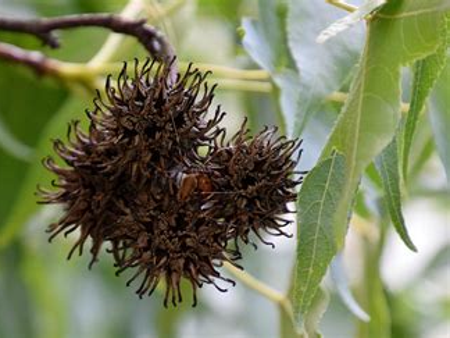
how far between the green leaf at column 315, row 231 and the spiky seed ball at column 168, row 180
around 0.039 m
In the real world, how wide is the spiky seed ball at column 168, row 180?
around 0.057 m
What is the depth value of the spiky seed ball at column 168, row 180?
around 0.383 m
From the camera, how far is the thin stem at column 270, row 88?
around 0.455 m
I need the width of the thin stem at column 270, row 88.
around 0.002 m
